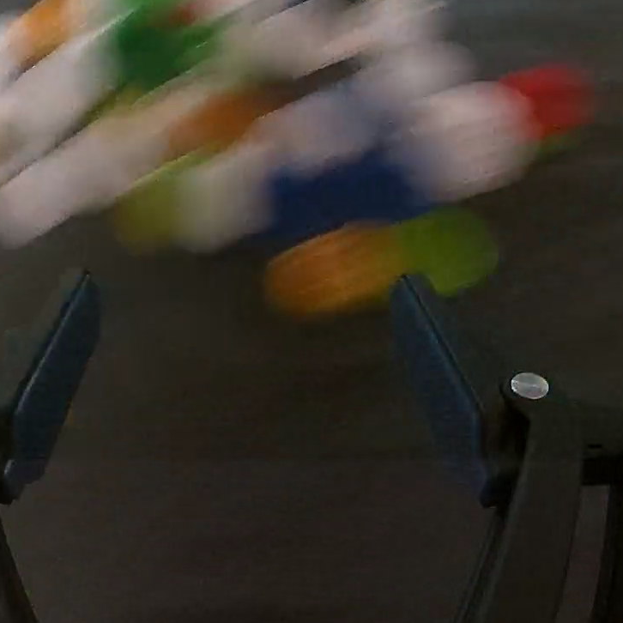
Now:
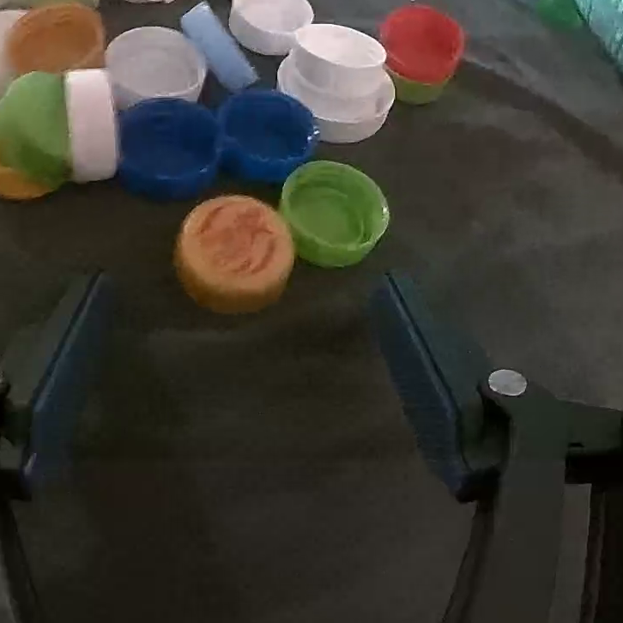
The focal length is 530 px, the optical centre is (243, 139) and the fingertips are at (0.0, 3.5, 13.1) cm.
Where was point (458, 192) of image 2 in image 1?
[567, 237]
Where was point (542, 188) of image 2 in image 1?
out of view
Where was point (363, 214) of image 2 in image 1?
[475, 254]
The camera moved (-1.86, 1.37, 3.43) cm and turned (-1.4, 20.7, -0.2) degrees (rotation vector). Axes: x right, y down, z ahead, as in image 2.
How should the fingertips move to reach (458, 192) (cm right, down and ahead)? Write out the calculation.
In image 1: (567, 237)
Lens distortion: too large to triangulate
Depth ≈ 16.7 cm
Right of the camera ≈ 7.2 cm
Down from the camera ≈ 1.8 cm
Offset = (right, down, depth) - fingertips = (7.2, 1.8, 16.7) - (0.0, 3.5, 13.1) = (7.2, -1.7, 3.6) cm
Would the fingertips close on that exact spot? no
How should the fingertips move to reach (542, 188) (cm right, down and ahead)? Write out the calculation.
In image 1: out of view, so can't triangulate
Depth ≈ 17.9 cm
Right of the camera ≈ 11.5 cm
Down from the camera ≈ 1.9 cm
Offset = (right, down, depth) - fingertips = (11.5, 1.9, 17.9) - (0.0, 3.5, 13.1) = (11.5, -1.6, 4.8) cm
Would the fingertips close on that exact spot? no
